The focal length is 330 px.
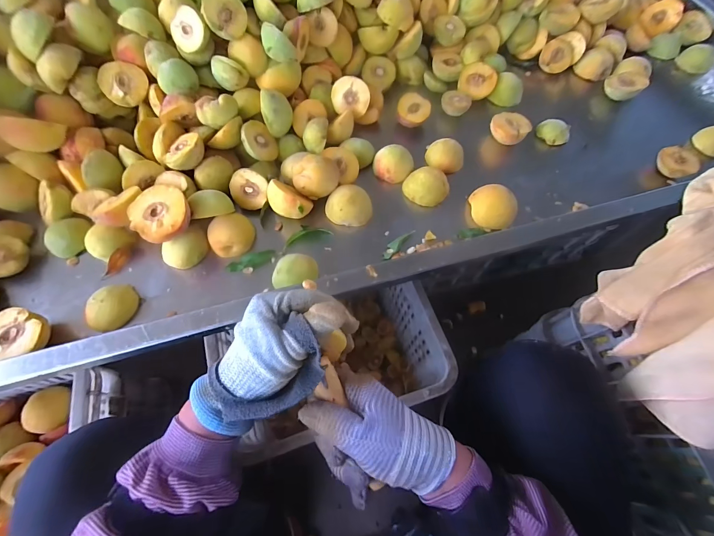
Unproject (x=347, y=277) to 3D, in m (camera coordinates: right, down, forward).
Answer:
(-0.011, 0.011, 0.380)

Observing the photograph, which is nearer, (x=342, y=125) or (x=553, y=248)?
(x=342, y=125)

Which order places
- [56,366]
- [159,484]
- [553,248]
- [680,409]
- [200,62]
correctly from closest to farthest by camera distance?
1. [159,484]
2. [680,409]
3. [56,366]
4. [200,62]
5. [553,248]

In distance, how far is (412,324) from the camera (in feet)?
2.041

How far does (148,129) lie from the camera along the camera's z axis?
48.8 cm

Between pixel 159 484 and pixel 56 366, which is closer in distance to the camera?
pixel 159 484

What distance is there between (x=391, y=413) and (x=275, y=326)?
0.380 ft

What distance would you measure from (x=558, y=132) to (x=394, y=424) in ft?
1.775

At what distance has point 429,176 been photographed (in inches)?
18.70

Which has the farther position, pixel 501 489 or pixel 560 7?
pixel 560 7

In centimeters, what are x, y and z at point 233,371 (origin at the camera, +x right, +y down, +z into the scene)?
(-9.8, 8.2, 25.9)

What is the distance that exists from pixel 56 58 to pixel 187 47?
6.48 inches

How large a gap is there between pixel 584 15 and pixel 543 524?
0.845m

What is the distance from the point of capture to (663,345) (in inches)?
12.29

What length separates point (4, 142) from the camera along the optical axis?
0.423 m

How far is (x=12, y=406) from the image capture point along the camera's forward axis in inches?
21.19

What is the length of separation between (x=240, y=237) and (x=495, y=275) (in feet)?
2.067

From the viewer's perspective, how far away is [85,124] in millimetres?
495

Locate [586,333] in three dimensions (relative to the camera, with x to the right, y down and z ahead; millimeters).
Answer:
(315, 91, 449)

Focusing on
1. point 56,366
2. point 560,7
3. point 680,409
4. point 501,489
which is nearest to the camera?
point 501,489

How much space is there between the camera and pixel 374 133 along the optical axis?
62.7 centimetres

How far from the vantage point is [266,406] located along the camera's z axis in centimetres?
25.8

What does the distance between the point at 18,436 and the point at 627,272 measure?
0.897 metres
